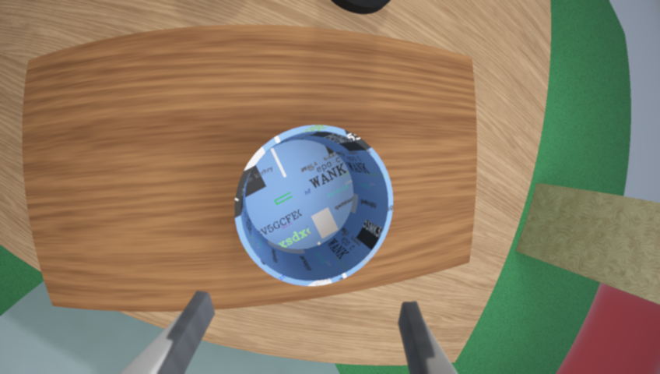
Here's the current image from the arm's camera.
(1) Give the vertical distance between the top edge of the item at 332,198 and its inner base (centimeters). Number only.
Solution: 7
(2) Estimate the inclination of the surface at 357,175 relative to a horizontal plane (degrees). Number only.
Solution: 87
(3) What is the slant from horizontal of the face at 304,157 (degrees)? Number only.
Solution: 0
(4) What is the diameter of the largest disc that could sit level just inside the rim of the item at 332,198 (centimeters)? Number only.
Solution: 12
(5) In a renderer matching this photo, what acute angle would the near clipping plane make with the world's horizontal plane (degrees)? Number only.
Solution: 19
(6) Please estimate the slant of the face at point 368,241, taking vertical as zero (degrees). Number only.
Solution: 3
